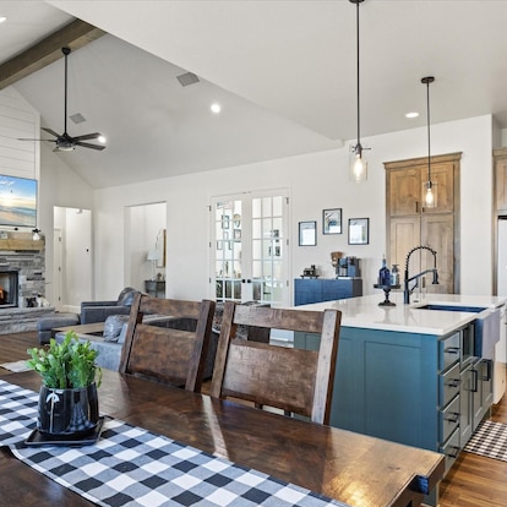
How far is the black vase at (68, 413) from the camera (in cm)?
104.5
